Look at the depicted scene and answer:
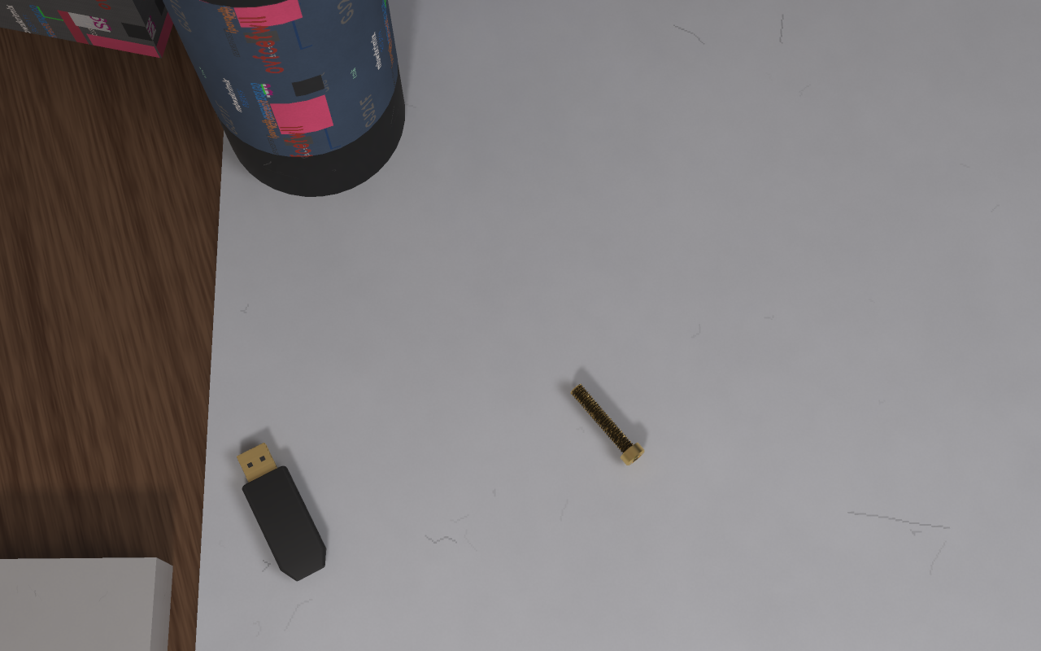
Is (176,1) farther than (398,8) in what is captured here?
No

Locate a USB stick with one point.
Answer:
(281, 514)

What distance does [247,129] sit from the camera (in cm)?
50.0

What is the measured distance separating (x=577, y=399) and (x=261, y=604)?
144mm

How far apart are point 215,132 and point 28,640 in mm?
218

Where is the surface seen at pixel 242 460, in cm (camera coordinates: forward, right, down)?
(51.4, -10.7, 5.2)

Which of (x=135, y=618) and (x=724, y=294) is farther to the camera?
(x=724, y=294)

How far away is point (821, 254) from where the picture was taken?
1.796 feet

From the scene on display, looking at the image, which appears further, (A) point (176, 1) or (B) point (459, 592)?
(B) point (459, 592)

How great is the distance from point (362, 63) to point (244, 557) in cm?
19.2

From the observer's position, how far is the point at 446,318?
538 millimetres

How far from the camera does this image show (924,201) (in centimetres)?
55.5

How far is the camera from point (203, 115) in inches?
22.25

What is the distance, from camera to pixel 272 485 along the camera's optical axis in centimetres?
50.9

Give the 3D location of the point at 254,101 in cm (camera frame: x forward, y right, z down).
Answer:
(47.2, -9.4, -8.0)

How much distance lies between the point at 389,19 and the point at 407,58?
0.263ft

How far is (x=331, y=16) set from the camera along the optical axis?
432 mm

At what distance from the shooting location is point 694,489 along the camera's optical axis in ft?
1.700
